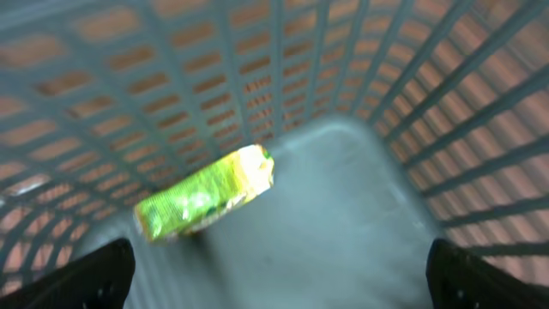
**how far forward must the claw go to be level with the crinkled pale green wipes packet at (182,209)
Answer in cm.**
13.3

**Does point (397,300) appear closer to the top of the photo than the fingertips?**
no

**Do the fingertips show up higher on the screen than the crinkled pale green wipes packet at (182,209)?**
no

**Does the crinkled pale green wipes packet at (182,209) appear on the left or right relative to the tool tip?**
left

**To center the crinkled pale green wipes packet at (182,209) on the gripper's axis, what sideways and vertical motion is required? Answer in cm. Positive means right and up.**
[-8.4, -8.2]

